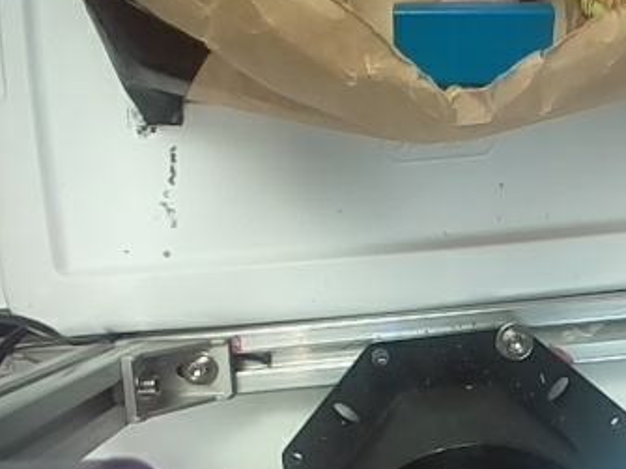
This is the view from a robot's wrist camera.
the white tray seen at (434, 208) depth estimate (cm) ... 28.7
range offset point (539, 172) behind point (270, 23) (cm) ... 11.8
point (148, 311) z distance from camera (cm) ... 30.8
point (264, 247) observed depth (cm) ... 30.1
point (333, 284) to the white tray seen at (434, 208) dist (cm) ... 6.0
